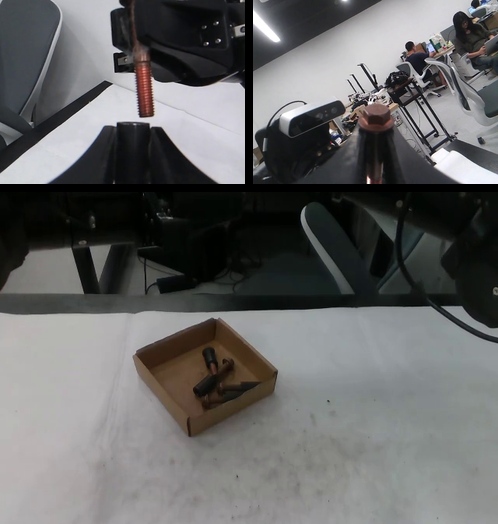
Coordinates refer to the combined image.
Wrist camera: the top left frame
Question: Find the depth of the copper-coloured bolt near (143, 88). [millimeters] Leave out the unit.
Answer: 117

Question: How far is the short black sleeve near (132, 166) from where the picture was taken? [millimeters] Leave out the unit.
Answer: 104

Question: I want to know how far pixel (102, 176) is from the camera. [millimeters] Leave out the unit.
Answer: 76

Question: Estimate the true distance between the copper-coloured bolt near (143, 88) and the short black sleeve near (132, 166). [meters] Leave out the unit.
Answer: 0.038

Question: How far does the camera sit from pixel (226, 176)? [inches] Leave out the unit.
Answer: 21.6

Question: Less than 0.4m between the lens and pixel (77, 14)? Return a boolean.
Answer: false

